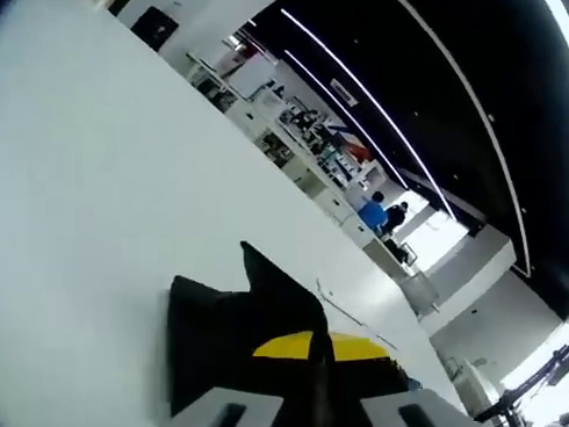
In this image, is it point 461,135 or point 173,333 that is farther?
point 461,135

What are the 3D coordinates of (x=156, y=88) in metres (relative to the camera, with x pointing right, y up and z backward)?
(-0.326, 0.308, -0.489)

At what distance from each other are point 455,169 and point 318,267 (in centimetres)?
439.5

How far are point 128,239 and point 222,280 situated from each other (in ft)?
0.35

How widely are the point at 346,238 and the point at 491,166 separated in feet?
10.48

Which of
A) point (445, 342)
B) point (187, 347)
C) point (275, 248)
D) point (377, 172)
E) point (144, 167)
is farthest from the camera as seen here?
point (377, 172)

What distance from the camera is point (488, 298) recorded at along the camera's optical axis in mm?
3460

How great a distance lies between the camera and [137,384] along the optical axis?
0.10 metres

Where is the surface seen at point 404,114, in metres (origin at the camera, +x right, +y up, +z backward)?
(2.120, 1.862, -3.825)

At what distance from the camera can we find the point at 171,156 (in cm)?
34.8

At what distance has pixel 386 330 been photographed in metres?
0.51

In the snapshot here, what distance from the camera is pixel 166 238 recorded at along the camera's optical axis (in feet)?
0.74

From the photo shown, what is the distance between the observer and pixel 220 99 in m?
2.50

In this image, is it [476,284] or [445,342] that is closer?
[476,284]

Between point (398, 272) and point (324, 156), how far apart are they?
141.24 inches

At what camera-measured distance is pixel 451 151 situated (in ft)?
10.92

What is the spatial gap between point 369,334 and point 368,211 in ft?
7.48

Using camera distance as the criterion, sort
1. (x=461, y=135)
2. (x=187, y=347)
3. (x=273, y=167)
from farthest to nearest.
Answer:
(x=461, y=135) > (x=273, y=167) > (x=187, y=347)

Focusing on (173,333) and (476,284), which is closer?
(173,333)

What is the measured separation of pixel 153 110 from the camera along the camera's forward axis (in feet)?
1.32

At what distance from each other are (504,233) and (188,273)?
496.4 centimetres

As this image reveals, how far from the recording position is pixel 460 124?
2.60 meters

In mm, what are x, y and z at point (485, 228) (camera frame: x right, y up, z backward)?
(3816, -214, -3514)
